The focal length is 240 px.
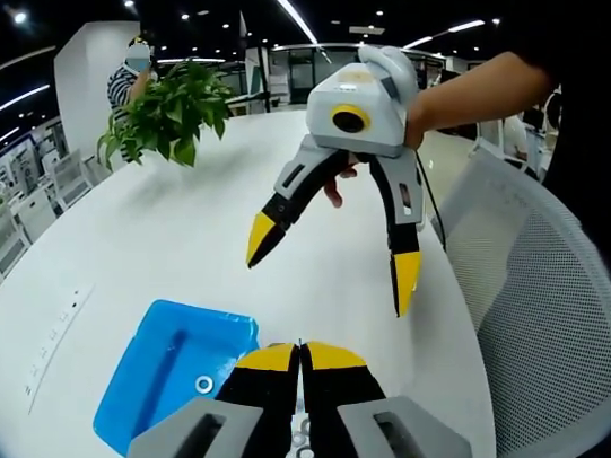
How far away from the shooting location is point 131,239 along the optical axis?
39.4cm

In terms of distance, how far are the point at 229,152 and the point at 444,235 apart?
0.722 meters

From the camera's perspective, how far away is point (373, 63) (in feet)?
0.469

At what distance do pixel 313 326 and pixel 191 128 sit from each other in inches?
20.17

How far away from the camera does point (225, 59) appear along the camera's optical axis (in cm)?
412.1

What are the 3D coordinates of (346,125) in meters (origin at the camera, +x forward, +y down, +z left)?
(0.155, -0.072, -0.029)

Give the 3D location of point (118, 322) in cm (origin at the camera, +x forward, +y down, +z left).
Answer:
(23.6, 12.7, 25.8)

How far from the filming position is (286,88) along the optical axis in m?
5.203

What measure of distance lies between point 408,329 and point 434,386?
73mm

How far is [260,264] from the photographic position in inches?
12.88

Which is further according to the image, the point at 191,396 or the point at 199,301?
the point at 199,301

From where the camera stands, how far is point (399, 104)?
0.151m

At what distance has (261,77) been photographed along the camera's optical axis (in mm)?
1583

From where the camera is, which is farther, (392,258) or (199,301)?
(199,301)

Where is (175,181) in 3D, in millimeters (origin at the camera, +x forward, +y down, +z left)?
(624, -145, 383)

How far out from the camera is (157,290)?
0.287 metres

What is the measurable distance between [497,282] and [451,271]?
0.074m

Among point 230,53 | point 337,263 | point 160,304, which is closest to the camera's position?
point 160,304

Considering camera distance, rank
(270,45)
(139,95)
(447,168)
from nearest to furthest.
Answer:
(139,95), (447,168), (270,45)

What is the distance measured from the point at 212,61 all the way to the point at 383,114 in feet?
18.921

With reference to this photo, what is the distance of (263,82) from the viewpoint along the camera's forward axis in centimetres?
163.8

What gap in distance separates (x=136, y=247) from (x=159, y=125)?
28.9cm

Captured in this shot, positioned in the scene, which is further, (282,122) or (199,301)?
(282,122)
